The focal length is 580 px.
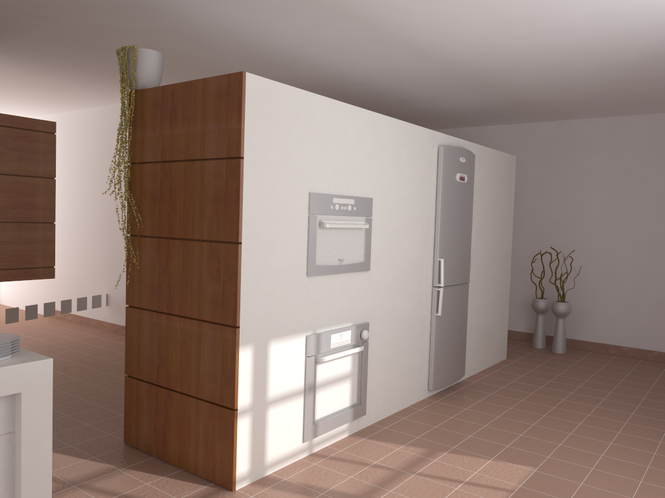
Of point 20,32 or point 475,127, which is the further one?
point 475,127

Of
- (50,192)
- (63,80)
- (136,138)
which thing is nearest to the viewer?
(136,138)

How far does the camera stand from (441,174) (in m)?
4.26

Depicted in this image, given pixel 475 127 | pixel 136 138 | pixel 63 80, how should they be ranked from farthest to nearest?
pixel 475 127
pixel 63 80
pixel 136 138

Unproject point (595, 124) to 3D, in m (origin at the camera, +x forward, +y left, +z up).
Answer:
(6.14, -2.80, 1.33)

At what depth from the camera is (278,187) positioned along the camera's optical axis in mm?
2902

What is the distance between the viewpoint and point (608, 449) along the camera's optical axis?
11.3 feet

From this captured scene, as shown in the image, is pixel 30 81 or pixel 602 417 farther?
pixel 30 81

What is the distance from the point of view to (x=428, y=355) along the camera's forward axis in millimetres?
4341

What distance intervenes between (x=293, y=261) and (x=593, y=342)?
4.47m

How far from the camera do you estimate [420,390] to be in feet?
14.0

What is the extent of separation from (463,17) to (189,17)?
1595mm

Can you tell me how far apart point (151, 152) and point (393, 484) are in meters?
2.14

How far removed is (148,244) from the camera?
10.3 ft

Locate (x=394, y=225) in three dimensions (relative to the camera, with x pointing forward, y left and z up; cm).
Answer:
(384, -41, 15)

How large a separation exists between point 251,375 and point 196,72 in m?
2.92

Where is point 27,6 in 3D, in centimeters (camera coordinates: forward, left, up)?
(332, 176, 140)

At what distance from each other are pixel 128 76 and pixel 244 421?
1931 mm

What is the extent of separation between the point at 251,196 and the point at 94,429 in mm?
1874

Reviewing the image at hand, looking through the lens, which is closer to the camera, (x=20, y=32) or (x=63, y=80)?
(x=20, y=32)

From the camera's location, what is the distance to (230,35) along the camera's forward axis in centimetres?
375

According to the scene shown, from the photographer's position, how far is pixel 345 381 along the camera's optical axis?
11.3ft

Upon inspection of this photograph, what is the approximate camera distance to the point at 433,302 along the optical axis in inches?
170
